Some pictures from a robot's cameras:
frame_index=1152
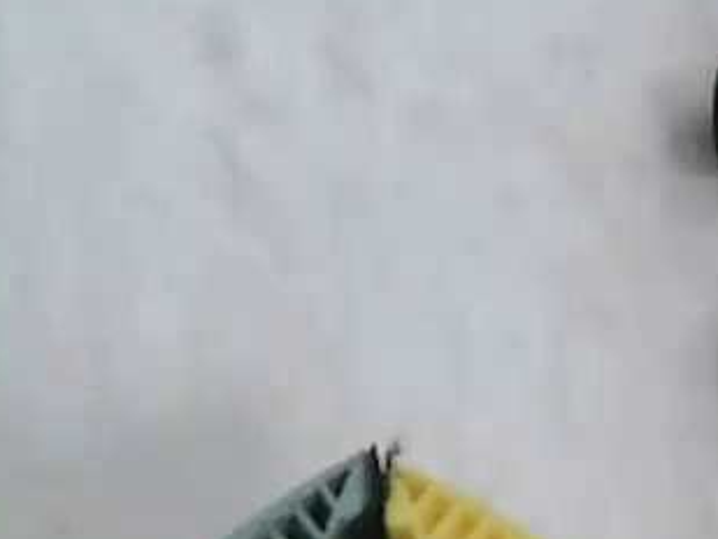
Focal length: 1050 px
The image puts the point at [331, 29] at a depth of twenty-one centimetres.
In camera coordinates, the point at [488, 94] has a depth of twenty centimetres.
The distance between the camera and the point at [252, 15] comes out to twenty-one centimetres.
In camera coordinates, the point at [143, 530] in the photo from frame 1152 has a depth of nineteen centimetres.
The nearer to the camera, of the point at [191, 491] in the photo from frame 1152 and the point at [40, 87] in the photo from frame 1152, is the point at [191, 491] in the photo from frame 1152.
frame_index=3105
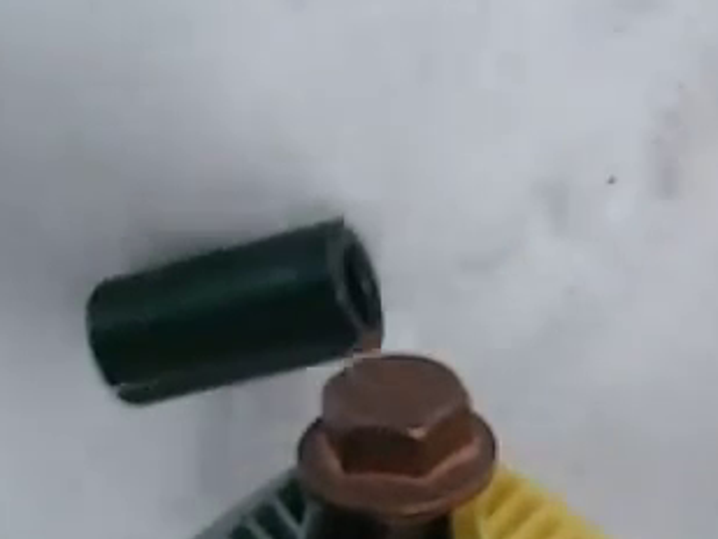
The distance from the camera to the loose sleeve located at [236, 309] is fourteen centimetres.
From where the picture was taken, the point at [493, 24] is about thirteen centimetres away.
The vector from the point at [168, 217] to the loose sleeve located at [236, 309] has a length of two centimetres.
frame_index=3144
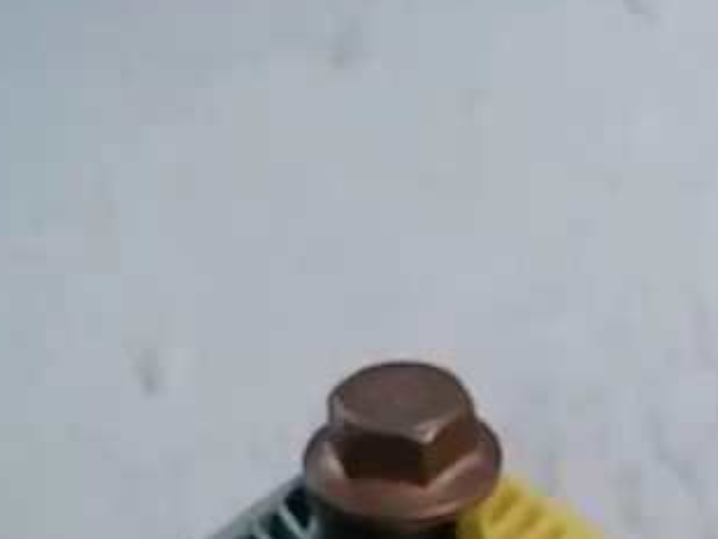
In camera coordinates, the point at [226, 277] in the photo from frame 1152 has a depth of twenty centimetres.
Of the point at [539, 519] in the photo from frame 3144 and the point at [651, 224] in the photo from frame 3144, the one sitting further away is the point at [651, 224] in the photo from frame 3144.
